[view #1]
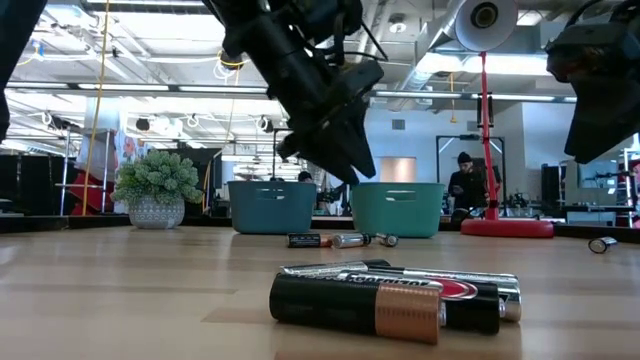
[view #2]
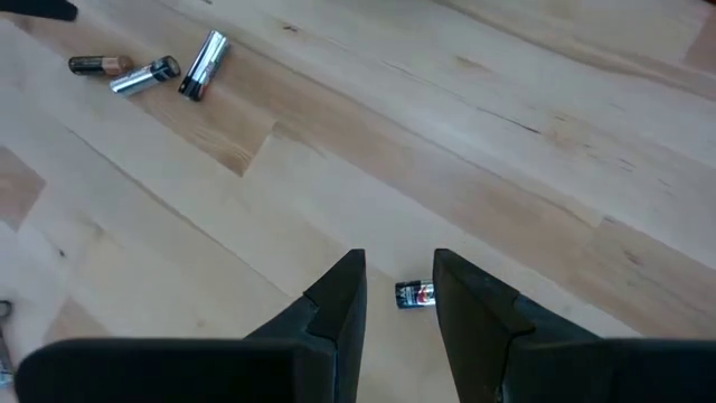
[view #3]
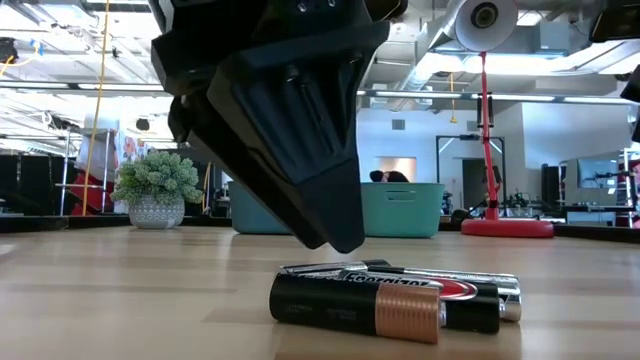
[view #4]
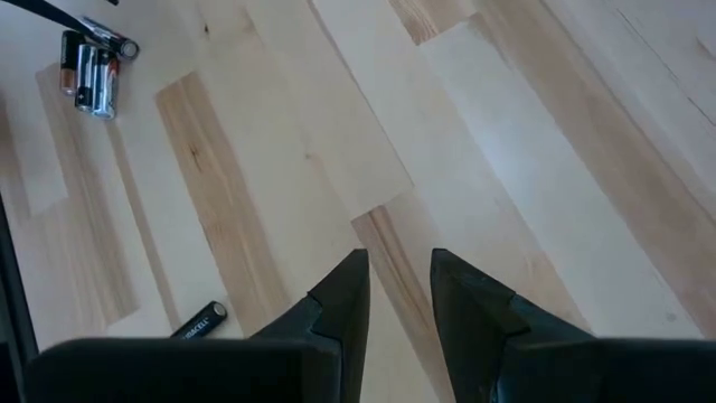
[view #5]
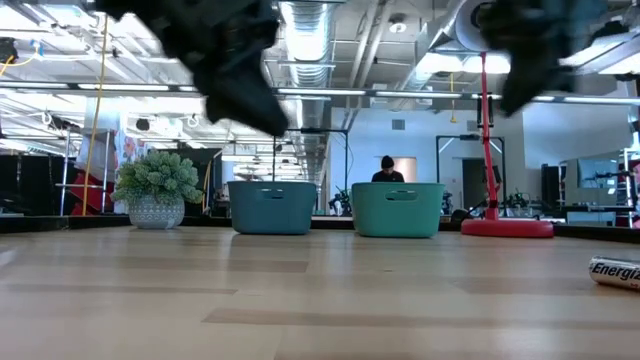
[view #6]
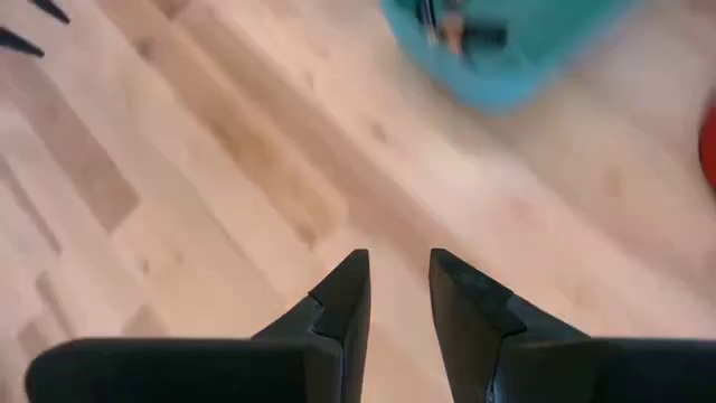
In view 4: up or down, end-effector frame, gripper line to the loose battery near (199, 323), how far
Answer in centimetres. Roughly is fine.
8 centimeters down
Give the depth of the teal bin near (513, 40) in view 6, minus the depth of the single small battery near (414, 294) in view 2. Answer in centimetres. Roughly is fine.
8 centimeters
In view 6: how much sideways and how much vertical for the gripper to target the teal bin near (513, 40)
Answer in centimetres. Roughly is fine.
10 centimeters right, 8 centimeters up
